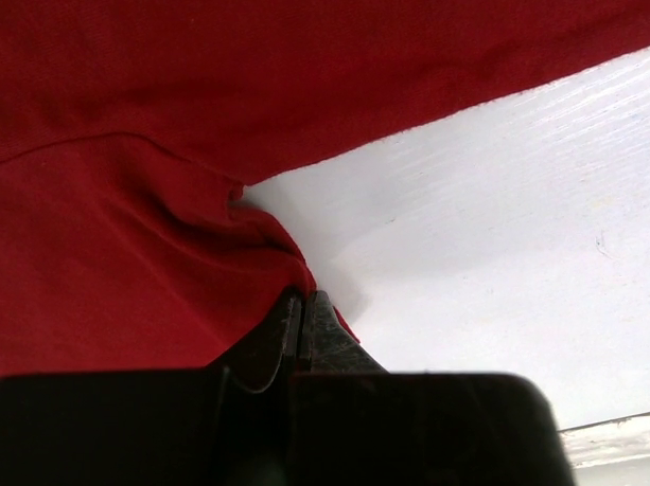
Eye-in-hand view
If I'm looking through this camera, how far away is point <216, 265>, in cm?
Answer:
Around 14 cm.
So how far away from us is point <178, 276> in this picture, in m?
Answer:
Depth: 0.15 m.
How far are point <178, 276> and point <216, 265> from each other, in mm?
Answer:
Looks like 16 mm.
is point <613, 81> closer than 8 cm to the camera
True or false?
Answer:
false
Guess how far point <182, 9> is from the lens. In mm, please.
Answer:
I'd estimate 96 mm.
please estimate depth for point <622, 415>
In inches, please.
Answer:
Point <622, 415> sits about 11 in away.
